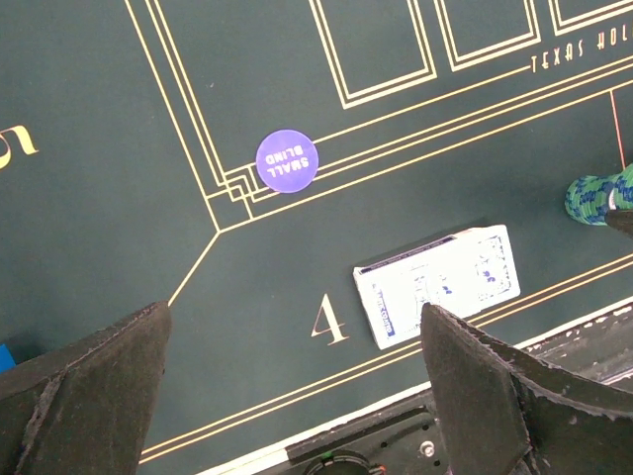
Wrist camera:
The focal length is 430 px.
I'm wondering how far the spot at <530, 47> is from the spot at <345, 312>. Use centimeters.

26.1 cm

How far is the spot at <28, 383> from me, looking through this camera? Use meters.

0.078 m

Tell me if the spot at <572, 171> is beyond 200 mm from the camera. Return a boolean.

true

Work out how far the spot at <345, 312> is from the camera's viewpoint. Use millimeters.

356 mm

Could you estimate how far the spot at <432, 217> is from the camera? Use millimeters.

352 mm

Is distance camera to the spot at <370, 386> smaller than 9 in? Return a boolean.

false

